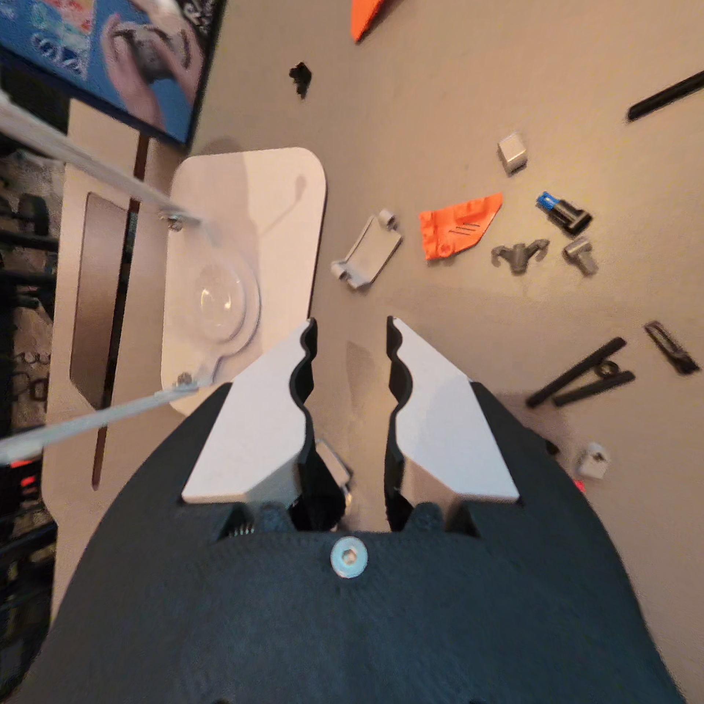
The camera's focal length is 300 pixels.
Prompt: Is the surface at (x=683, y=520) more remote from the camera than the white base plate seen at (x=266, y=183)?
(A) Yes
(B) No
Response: B

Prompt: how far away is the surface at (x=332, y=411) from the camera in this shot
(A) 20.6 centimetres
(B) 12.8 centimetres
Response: A

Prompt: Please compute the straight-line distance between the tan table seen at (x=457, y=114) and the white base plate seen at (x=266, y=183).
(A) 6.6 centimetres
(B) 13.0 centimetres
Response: B

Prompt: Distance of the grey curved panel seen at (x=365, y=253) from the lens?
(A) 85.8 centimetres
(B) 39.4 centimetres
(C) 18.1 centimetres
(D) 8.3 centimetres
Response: C

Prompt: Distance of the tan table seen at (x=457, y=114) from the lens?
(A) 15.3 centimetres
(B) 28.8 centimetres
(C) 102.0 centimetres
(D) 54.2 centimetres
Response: A

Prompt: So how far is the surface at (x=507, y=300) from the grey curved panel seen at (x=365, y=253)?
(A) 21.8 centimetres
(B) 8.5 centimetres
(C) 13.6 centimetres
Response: B

